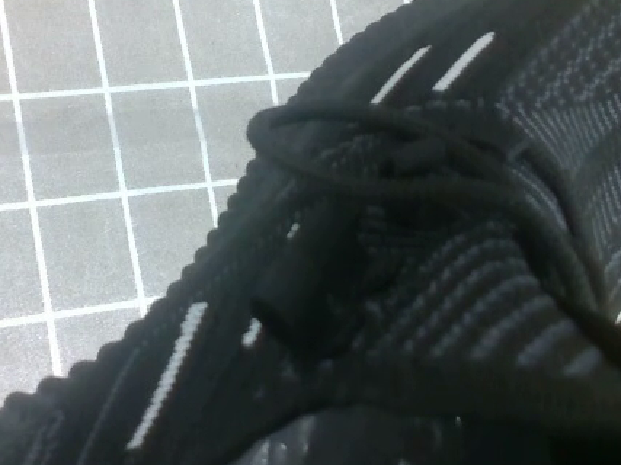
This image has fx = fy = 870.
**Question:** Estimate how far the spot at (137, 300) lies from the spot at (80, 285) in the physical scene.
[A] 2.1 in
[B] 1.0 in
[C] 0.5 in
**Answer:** [B] 1.0 in

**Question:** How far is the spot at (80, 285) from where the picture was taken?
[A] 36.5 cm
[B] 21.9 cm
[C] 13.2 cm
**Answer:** [A] 36.5 cm

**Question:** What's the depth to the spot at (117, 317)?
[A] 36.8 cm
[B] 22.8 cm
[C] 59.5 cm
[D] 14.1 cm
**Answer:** [A] 36.8 cm

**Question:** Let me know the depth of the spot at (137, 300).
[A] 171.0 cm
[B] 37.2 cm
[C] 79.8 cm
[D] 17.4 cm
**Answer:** [B] 37.2 cm

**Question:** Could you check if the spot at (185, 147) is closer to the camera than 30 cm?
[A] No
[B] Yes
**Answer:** [A] No

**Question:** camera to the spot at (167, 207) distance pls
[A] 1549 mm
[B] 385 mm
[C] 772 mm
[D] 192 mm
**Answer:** [B] 385 mm

